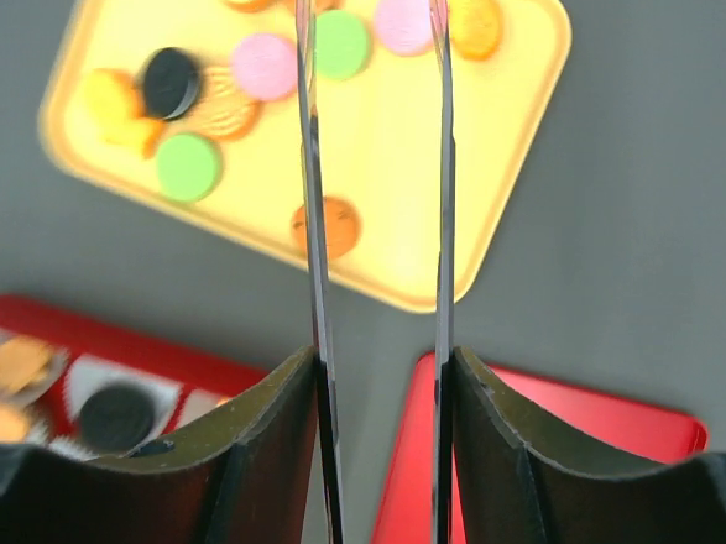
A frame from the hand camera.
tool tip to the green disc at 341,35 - 247 mm
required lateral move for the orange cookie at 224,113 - left
